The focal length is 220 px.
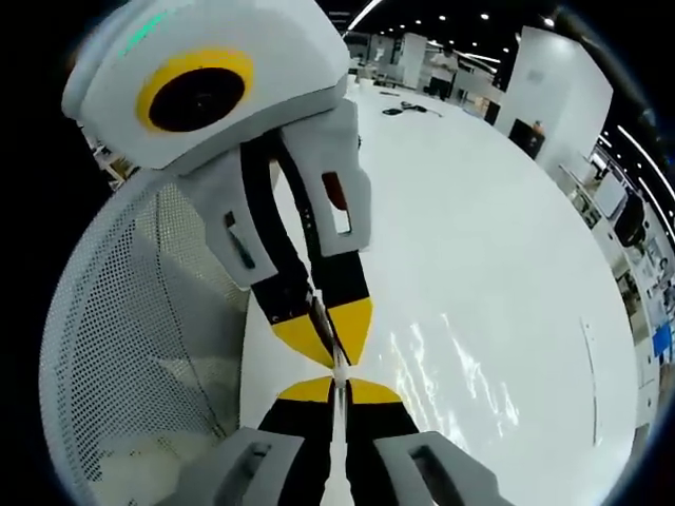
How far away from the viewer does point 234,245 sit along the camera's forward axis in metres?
0.091

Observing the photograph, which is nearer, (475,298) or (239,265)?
(239,265)

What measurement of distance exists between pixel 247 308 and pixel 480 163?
0.675m

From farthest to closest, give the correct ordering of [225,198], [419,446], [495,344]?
[495,344], [225,198], [419,446]

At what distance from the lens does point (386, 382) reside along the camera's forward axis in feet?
0.619

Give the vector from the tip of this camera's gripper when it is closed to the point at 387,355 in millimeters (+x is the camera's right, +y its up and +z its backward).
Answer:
(37, -28, -76)

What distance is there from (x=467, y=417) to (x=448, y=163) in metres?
0.521

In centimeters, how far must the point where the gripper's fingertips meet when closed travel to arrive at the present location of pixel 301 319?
4.7

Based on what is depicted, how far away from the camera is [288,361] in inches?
7.63

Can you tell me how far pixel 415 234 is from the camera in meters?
0.297

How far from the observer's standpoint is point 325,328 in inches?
4.91

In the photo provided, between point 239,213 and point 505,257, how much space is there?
379mm

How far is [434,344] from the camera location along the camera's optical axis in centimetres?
21.1

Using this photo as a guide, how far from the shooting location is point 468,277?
0.263m

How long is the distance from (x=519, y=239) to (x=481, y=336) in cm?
25.3

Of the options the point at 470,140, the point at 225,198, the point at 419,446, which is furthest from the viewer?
the point at 470,140

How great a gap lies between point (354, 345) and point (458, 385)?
0.157 meters

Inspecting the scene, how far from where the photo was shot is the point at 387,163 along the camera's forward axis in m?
0.404

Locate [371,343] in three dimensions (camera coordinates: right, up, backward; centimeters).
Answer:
(3.3, -7.2, -21.0)

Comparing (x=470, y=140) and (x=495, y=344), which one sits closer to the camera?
(x=495, y=344)

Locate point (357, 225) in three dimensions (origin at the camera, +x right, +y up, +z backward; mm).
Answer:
(8, 19, -92)

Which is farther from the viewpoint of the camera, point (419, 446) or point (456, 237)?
point (456, 237)

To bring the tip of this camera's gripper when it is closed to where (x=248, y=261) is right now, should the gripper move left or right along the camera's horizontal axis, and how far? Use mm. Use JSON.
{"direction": "left", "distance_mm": 53}

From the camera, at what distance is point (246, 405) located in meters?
0.165

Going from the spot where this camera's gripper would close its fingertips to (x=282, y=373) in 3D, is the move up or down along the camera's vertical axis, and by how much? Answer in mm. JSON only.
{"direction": "down", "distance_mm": 40}

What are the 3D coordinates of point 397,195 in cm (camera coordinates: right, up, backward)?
(9.7, 12.5, -34.4)

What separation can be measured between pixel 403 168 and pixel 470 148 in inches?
15.93
